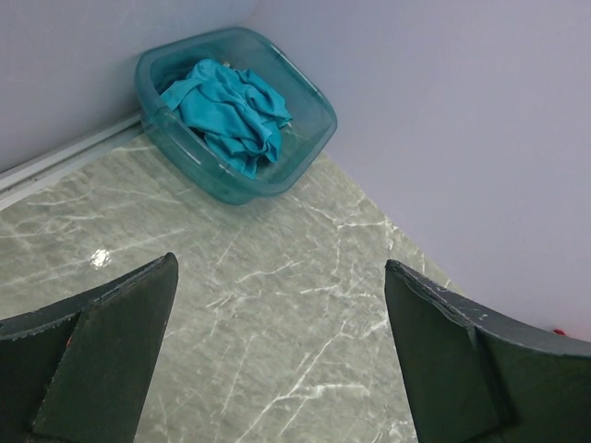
Prompt: How far away does the teal t-shirt sit from the point where this was shot?
Response: 55.5 centimeters

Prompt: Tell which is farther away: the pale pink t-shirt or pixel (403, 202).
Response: I can't find the pale pink t-shirt in this picture.

Prompt: what's the real distance pixel (481, 356) to pixel (355, 78)
Response: 67.0 centimeters

